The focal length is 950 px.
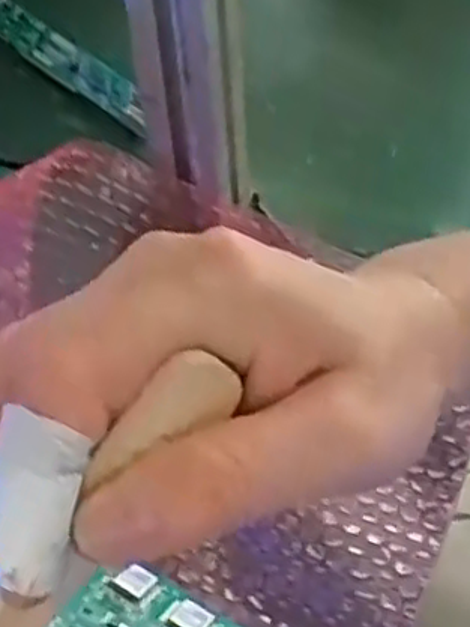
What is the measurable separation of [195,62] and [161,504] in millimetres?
336

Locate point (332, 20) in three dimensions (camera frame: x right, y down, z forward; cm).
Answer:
(8.2, -23.8, 81.6)

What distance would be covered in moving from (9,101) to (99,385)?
568 mm

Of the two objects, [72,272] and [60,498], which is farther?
[72,272]

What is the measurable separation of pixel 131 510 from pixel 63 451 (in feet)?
0.058

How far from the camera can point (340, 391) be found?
0.636 ft

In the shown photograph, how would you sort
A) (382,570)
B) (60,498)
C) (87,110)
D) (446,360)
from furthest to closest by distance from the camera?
(87,110) > (382,570) > (446,360) > (60,498)

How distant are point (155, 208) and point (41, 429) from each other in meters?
0.374

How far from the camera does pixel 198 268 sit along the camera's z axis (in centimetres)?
18.3

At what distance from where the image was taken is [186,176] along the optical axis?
0.524 m

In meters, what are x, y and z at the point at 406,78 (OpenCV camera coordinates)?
(0.151, -0.203, 0.855)

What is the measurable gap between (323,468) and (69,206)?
1.215ft

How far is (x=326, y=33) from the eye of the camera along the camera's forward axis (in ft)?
2.689

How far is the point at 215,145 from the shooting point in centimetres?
51.1

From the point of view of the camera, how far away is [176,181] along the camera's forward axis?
52.7 centimetres

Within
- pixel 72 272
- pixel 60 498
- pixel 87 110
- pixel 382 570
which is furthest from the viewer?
pixel 87 110

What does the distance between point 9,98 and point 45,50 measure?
4.2 cm

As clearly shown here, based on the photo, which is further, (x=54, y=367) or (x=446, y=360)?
(x=446, y=360)

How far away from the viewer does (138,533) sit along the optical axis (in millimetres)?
179

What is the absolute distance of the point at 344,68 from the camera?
0.855 metres

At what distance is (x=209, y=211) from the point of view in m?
0.534

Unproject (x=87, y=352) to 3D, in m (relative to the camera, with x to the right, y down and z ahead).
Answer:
(-0.026, 0.007, 0.172)
